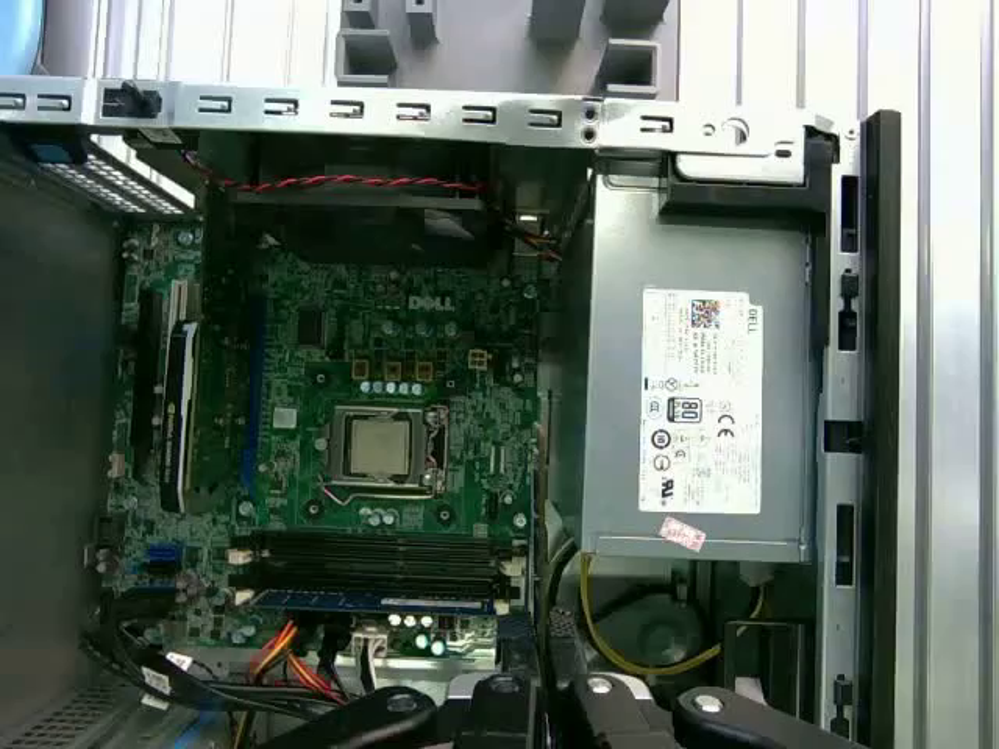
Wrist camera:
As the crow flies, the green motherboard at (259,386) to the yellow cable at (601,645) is 23.5 centimetres.
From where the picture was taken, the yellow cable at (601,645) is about 32.1 centimetres away.
